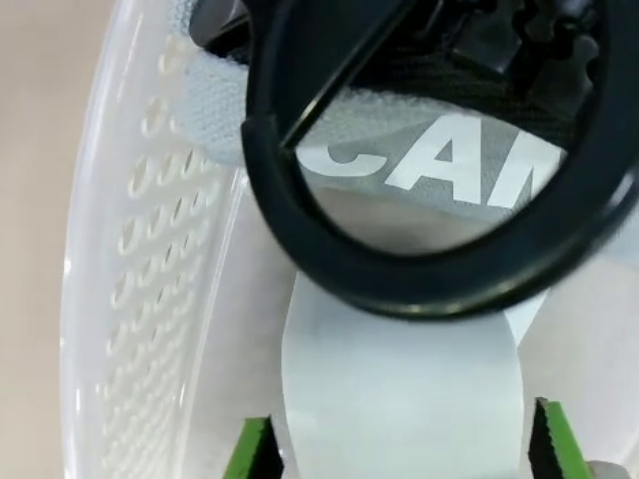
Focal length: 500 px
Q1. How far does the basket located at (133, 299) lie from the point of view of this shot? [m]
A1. It's about 0.106 metres away.

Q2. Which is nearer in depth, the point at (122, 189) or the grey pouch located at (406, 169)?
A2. The point at (122, 189) is the nearer one.

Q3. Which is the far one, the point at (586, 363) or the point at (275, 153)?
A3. The point at (586, 363) sits farther back.

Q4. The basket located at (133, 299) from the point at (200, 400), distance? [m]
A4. Best guess: 0.083 metres.

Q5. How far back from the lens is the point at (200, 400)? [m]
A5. Depth: 0.175 metres.

